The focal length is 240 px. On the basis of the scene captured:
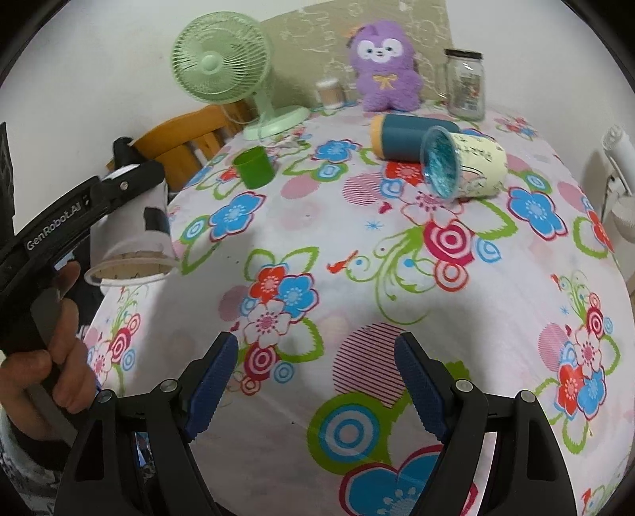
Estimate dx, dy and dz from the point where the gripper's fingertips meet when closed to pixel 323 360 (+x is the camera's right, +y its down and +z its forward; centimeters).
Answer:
(0.4, 2.5, 3.3)

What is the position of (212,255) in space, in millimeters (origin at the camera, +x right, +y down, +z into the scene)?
(-120, -19, 268)

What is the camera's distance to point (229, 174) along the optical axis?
402 mm

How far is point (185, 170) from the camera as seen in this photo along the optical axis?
2.663 ft

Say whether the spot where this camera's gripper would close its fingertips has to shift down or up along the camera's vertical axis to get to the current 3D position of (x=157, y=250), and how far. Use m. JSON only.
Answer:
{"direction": "up", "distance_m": 0.050}

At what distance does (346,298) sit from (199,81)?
0.498 m

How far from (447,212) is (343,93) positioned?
1.507 feet

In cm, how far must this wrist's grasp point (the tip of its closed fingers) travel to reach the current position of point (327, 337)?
4.5

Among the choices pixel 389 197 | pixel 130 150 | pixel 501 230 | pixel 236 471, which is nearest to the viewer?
pixel 236 471

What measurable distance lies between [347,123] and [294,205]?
25.4 cm

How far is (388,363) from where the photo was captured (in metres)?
0.149

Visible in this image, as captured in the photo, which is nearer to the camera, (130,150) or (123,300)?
(123,300)

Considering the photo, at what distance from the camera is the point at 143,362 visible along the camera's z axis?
0.202 m

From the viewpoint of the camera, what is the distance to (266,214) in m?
0.284

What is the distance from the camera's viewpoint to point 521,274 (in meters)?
0.149

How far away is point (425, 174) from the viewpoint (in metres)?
0.237

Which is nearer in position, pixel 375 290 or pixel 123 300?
pixel 375 290

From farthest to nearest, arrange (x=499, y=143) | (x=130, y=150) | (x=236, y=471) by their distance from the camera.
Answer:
(x=130, y=150) → (x=499, y=143) → (x=236, y=471)

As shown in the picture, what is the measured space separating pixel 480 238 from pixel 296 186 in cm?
22.5

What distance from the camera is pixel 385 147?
0.261m

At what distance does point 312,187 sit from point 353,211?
76 millimetres

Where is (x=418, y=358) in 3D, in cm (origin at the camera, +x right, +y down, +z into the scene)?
(4.2, 3.6, 9.0)

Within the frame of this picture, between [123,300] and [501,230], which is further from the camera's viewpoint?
[123,300]

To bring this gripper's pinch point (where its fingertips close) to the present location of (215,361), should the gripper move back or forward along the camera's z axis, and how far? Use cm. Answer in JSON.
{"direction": "back", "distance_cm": 4.2}

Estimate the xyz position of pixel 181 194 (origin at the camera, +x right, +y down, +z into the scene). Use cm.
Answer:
(-27.2, -15.6, 42.3)

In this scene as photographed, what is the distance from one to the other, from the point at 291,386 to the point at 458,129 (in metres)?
0.316

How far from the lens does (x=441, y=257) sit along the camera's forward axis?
0.182 m
